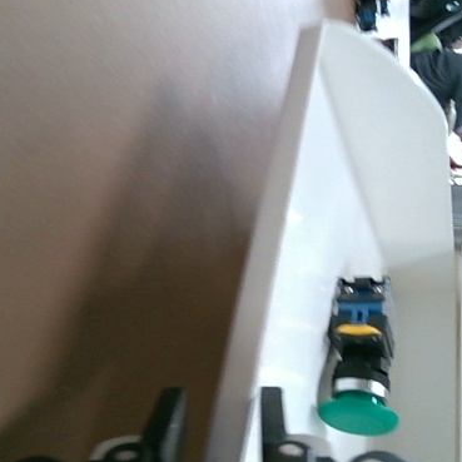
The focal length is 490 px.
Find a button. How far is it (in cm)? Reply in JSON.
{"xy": [359, 352], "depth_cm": 26.5}
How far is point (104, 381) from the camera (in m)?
0.214
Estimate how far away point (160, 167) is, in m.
0.250
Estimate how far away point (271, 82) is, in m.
0.392
